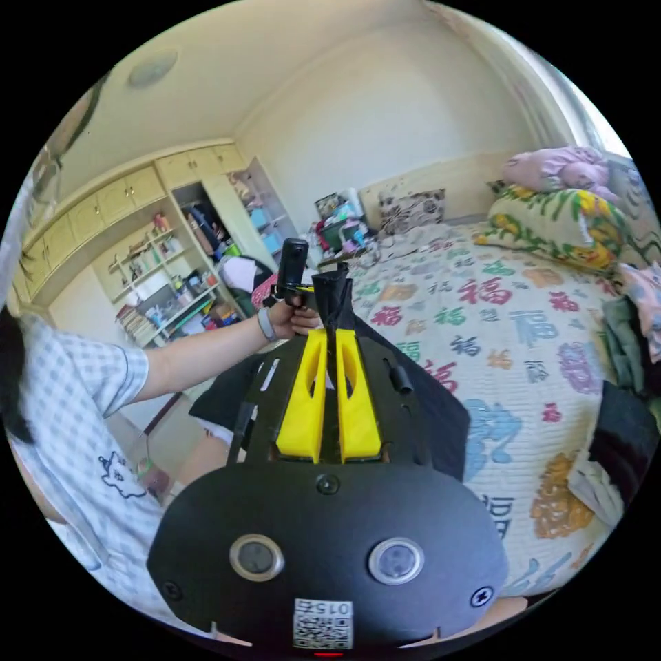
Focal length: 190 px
Query: Which is further into the scene, point (372, 195) or point (434, 351)?
Result: point (372, 195)
Query: How do point (472, 260) and point (180, 277) compare, which is closer to the camera?
Result: point (472, 260)
Query: From this vantage point, how far off is point (468, 363)? A rough figure will do. Write numbers in words.
Result: thirty-seven centimetres
Query: Looking at this photo, is point (186, 215) or point (448, 295) farther from where the picture was taken?
Result: point (186, 215)
Query: Point (372, 195) is how far from point (180, 277)? A rough figure will do. Write numbers in words.
Result: two hundred forty centimetres
